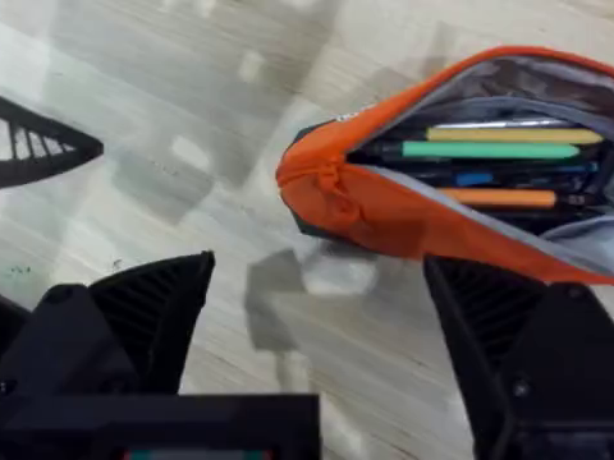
What's the camera depth reading for the spot at x=340, y=162, in mm? No need to be exact. Answer: 253 mm
What's the camera depth reading for the spot at x=603, y=403, in mm? No need to be exact. Answer: 104 mm
What's the camera depth reading for the spot at x=320, y=219, in mm? No need to be exact. Answer: 299 mm
